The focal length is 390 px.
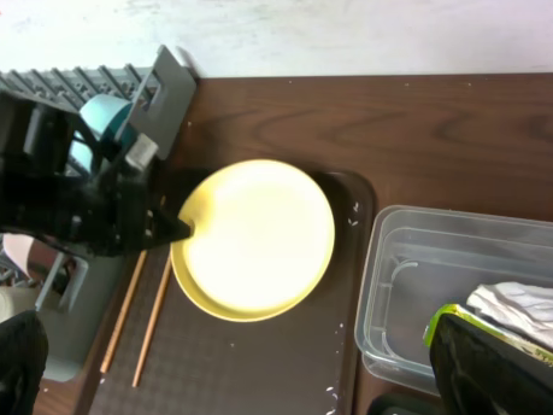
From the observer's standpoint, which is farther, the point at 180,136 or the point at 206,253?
the point at 180,136

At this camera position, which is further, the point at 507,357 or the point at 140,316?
the point at 140,316

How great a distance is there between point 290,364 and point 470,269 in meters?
0.21

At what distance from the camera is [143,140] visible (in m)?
0.42

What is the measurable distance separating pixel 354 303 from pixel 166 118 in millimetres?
368

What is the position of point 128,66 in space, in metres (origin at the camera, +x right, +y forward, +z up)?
(-0.223, 0.565, 0.212)

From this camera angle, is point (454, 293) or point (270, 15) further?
point (270, 15)

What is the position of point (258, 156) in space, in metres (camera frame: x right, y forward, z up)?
(-0.026, 0.542, 0.071)

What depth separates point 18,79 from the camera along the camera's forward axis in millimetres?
652

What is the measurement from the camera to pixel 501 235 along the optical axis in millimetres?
377

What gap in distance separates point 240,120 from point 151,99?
0.13 meters

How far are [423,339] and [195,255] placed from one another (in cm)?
25.5

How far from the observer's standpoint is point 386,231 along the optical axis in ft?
1.20

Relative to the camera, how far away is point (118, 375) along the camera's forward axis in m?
0.44

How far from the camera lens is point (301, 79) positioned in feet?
1.93

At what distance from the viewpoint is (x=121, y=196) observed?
14.38 inches

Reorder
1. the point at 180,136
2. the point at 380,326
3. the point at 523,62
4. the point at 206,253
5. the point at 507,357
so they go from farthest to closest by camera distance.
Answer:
the point at 180,136, the point at 523,62, the point at 206,253, the point at 380,326, the point at 507,357

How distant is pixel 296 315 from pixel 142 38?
0.47 meters

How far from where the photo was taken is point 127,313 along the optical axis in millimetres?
471

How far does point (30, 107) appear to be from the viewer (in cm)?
29.8

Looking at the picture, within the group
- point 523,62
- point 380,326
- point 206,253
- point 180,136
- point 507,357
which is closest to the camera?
point 507,357

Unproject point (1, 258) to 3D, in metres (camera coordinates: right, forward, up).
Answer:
(-0.417, 0.550, -0.078)
